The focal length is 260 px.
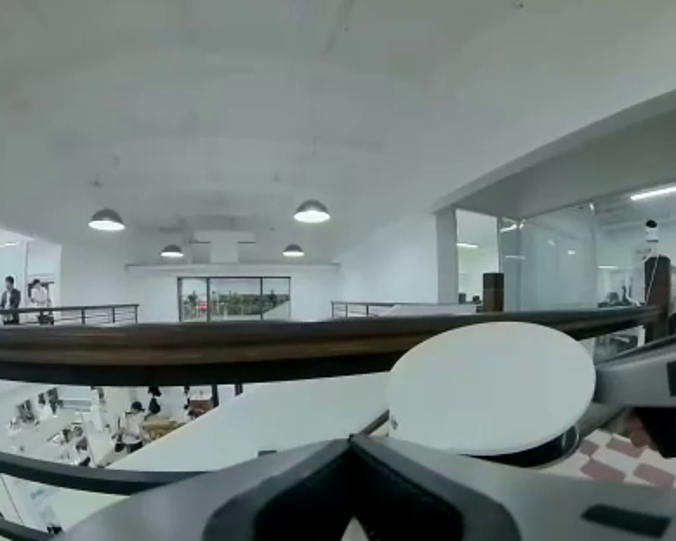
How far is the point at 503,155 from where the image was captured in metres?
1.922

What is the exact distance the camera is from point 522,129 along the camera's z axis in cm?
169.8

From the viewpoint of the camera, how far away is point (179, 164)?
12.654ft

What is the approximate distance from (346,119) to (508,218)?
108.91 inches

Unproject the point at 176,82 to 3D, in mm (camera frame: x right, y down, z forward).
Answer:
(-1829, -2200, 2466)

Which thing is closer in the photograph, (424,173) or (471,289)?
(424,173)

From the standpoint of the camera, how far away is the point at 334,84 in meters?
2.809

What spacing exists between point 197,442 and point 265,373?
154.0 centimetres

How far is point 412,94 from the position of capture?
2.919 meters

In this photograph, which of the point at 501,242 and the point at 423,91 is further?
the point at 501,242

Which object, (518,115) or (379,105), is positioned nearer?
(518,115)

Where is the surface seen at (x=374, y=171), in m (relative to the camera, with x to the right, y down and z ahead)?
(0.596, -1.652, 4.258)

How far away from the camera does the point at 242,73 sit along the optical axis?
2547 millimetres

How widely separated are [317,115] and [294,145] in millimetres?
666

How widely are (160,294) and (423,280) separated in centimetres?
550.2

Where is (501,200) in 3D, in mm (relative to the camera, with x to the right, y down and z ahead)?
(2062, -930, 3015)

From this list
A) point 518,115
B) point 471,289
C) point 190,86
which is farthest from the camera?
point 471,289

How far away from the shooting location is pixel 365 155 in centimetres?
410.0

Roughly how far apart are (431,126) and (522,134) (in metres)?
1.268

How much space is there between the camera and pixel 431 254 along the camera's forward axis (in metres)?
3.307

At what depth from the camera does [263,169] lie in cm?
431.2

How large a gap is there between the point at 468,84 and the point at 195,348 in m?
3.035

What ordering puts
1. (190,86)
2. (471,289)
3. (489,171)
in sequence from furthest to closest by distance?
(471,289)
(190,86)
(489,171)
